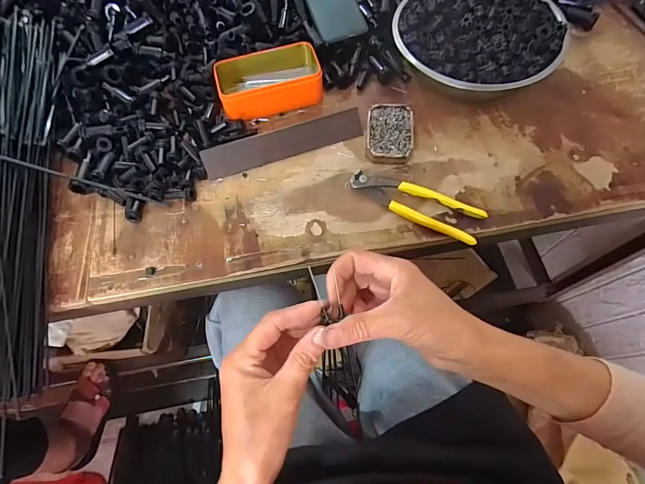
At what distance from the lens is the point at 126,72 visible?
514 millimetres

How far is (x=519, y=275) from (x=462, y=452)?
74.8 cm

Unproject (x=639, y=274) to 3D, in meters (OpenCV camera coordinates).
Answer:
(0.612, 0.063, 0.685)

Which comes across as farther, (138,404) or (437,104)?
(138,404)

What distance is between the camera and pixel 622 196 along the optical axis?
0.426 meters

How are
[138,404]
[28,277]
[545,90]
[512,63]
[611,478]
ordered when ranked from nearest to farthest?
[28,277] < [512,63] < [545,90] < [611,478] < [138,404]

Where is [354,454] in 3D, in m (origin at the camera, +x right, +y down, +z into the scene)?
(0.040, 0.262, 0.438)

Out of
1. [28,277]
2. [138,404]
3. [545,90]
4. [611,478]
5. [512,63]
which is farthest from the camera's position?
[138,404]

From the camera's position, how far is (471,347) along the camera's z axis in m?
0.255

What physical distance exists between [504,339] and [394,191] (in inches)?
9.29

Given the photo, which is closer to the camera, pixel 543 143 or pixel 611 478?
pixel 543 143

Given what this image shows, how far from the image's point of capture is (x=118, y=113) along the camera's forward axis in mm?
478

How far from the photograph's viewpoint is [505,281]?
1139mm

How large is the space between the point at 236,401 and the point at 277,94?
402 millimetres

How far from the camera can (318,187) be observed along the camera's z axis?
463 mm

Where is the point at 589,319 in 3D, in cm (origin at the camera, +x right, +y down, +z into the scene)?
(62.4, 18.2, 82.7)

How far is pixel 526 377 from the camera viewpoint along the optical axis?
26.7cm

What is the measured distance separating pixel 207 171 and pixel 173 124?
3.72 inches

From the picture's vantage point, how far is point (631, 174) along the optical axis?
1.422 ft

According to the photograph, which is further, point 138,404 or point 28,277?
point 138,404

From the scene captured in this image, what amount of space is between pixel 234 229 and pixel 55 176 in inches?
10.41

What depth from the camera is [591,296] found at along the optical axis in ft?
2.669

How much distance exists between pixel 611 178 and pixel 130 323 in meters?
1.024
